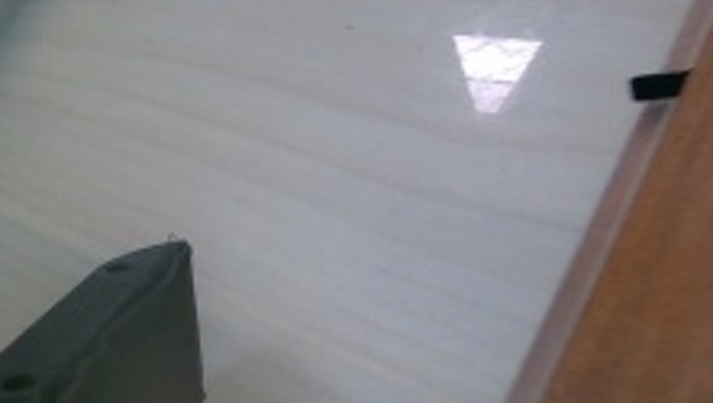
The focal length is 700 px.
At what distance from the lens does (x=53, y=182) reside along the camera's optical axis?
206mm

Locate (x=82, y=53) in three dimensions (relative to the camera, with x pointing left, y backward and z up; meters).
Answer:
(0.084, -0.227, 0.046)

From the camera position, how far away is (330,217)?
0.513ft

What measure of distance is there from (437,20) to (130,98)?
3.65 inches

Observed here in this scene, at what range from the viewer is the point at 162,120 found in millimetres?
196

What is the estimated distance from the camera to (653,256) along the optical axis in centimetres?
7.6

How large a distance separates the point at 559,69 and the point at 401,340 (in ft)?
0.215

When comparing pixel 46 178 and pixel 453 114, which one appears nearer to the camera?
pixel 453 114

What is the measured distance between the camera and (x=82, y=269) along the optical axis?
184 millimetres

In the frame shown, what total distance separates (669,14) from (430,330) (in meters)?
0.081

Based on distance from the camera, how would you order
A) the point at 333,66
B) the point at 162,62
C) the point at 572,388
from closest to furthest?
the point at 572,388, the point at 333,66, the point at 162,62

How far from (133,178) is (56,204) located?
27 mm

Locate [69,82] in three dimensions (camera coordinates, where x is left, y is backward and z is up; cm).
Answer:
(8.7, -22.3, 3.6)

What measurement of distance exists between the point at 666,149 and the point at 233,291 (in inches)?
4.09

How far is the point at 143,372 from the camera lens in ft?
0.264

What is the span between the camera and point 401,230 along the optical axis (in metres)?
0.147

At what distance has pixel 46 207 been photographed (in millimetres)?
202

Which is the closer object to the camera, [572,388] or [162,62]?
[572,388]

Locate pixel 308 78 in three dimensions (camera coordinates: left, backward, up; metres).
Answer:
(0.012, -0.178, 0.030)

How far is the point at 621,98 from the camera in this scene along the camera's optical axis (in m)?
0.138

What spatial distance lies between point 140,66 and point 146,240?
0.060 m

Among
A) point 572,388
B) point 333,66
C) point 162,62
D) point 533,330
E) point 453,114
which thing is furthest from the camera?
point 162,62

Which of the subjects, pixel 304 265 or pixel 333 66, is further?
pixel 333 66
